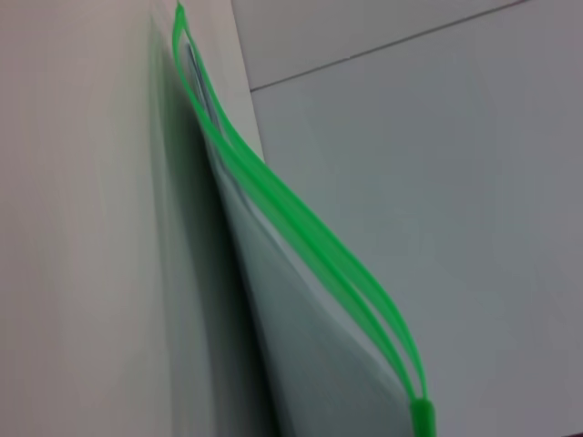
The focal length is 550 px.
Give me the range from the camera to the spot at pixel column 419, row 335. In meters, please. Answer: 0.44 m.
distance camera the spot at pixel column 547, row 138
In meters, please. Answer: 0.49 m.
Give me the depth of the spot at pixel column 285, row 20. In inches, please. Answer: 24 in.
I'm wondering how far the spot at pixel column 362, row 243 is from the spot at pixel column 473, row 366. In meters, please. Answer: 0.13 m.
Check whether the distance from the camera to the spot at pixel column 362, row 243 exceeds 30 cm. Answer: Yes.
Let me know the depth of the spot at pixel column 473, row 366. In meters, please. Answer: 0.42 m.
